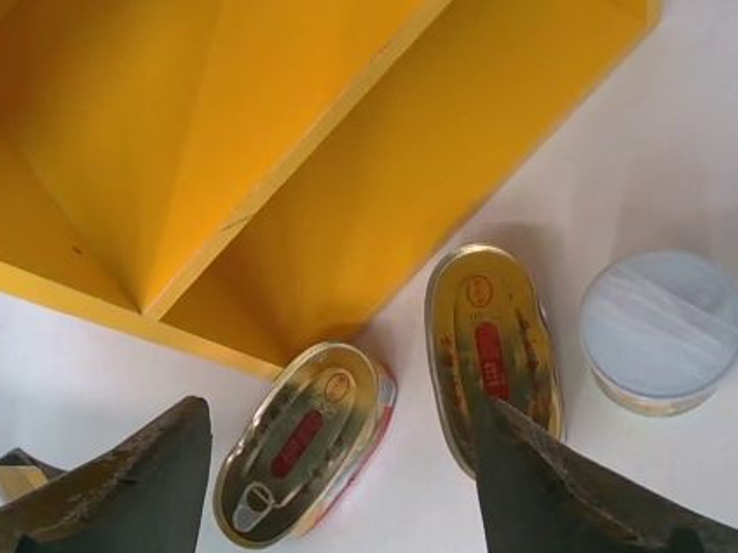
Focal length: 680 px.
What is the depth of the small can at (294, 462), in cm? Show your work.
Physical size ≈ 14.5 cm
Opposite edges: (239, 545), (366, 355)
Size in the image = sqrt((366 - 239)^2 + (545 - 355)^2) = 229 px
Distance = focal length * physical size / size in the image = 680 * 14.5 / 229 = 43.1 cm
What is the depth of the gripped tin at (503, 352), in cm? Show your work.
Physical size ≈ 7.2 cm
Opposite edges: (429, 371), (550, 341)
Size in the image = sqrt((550 - 429)^2 + (371 - 341)^2) = 125 px
Distance = focal length * physical size / size in the image = 680 * 7.2 / 125 = 39.2 cm
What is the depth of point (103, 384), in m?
0.556
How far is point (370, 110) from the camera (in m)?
0.502
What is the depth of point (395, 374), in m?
0.462
